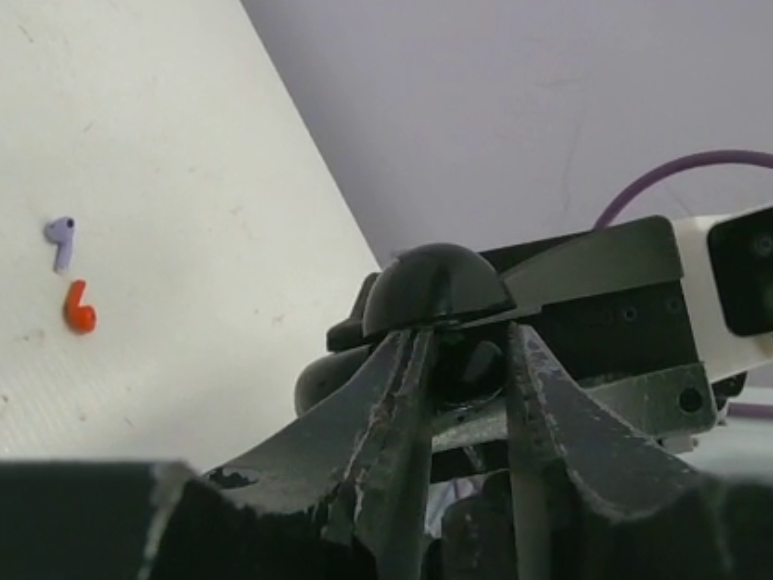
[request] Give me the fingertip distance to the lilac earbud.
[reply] 357mm
